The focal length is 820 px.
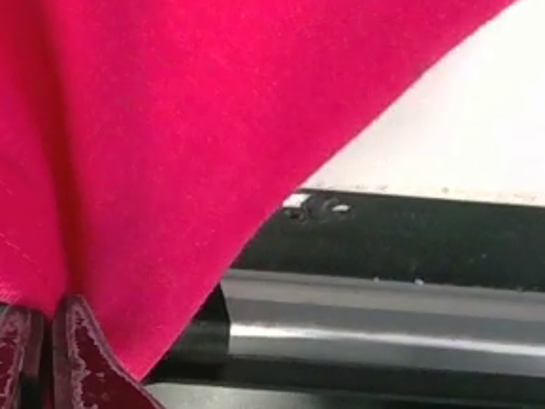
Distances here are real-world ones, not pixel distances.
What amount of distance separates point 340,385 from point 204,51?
3.90 inches

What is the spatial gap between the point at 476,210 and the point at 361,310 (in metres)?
0.035

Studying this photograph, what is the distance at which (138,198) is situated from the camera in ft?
0.494

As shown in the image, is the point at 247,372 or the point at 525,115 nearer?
the point at 525,115

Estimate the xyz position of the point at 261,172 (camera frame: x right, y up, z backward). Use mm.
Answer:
(-3, 6, -160)

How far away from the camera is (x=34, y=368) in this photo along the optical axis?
10.0 centimetres

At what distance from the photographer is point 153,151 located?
149 millimetres

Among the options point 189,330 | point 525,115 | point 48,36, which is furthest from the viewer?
point 189,330

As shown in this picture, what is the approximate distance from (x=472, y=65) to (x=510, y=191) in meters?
0.032

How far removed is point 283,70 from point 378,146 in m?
0.033

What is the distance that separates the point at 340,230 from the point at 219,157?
0.185 ft

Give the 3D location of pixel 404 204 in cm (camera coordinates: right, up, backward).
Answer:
(2.9, 0.0, -19.9)

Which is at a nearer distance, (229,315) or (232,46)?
(232,46)

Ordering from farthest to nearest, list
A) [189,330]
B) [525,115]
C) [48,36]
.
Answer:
[189,330] > [525,115] > [48,36]

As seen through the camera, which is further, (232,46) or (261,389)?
(261,389)

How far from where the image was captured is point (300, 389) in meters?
0.207

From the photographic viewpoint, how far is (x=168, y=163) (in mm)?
151

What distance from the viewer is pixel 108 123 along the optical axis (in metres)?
0.144

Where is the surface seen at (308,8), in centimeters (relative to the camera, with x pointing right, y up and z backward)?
(0.6, 3.4, -14.7)

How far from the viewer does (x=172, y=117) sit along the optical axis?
14.8 centimetres

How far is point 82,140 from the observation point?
143mm

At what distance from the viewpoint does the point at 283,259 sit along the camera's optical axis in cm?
20.7

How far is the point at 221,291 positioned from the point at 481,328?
0.207ft
